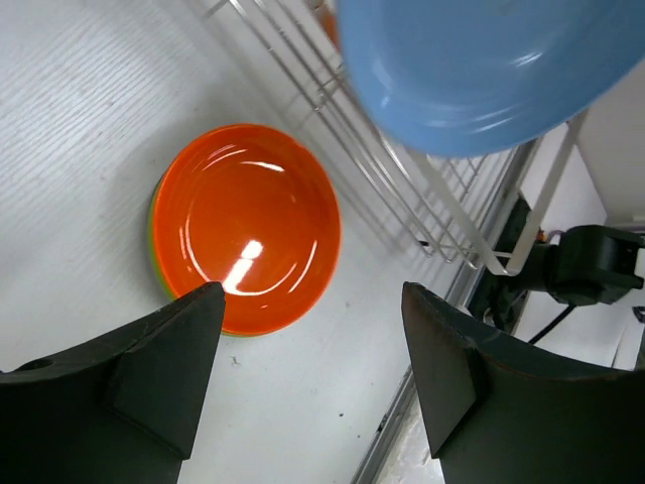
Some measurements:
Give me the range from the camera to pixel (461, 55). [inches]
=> 8.7 inches, roughly.
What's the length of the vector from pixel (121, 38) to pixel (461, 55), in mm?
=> Around 218 millimetres, point to point.
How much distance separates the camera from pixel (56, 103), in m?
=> It's 0.239 metres away.
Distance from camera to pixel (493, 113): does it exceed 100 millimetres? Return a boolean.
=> True
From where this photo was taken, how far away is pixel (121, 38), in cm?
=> 26.0 centimetres or so.
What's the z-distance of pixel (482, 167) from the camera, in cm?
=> Depth: 51.6 centimetres.
